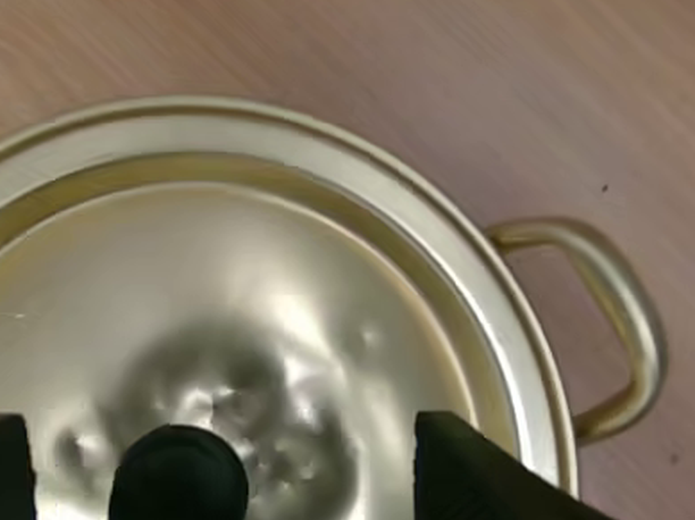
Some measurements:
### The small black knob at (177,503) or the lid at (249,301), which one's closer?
The small black knob, I think.

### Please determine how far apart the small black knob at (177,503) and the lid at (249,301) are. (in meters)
They're about 0.050m apart.

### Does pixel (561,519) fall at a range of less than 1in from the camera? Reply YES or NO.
NO.

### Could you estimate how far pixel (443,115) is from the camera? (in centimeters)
Around 25.2cm.

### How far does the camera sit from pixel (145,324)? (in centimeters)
Approximately 15.2cm.

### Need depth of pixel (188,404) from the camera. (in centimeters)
About 14.9cm.

